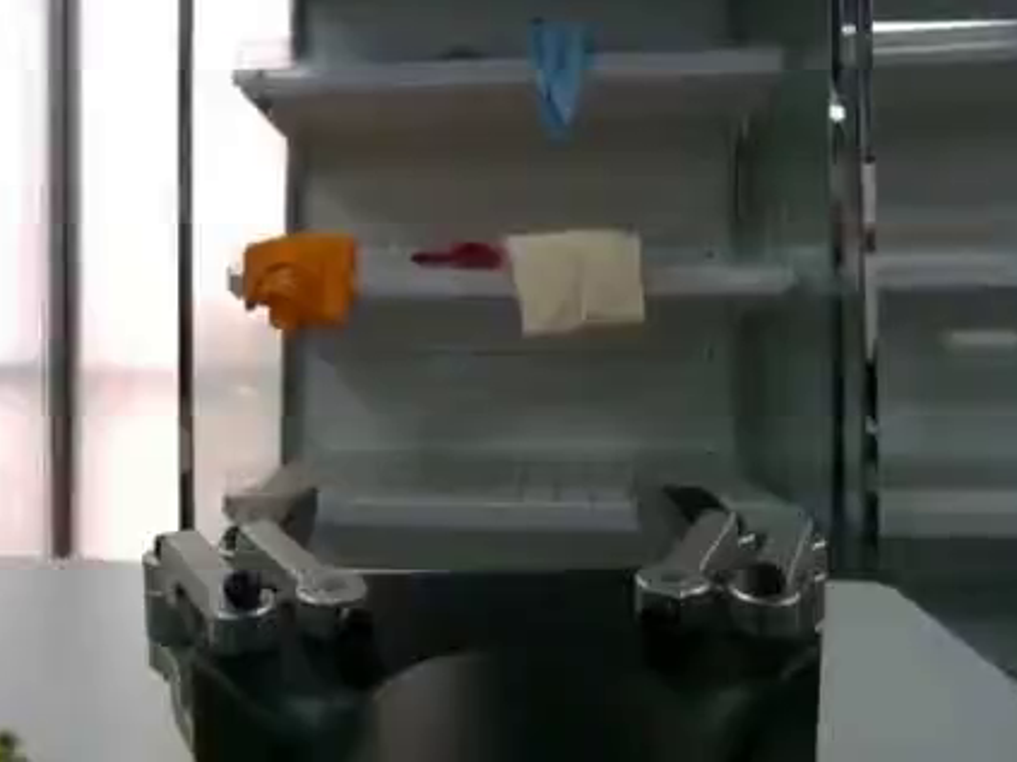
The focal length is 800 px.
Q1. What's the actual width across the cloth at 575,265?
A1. 0.19 m

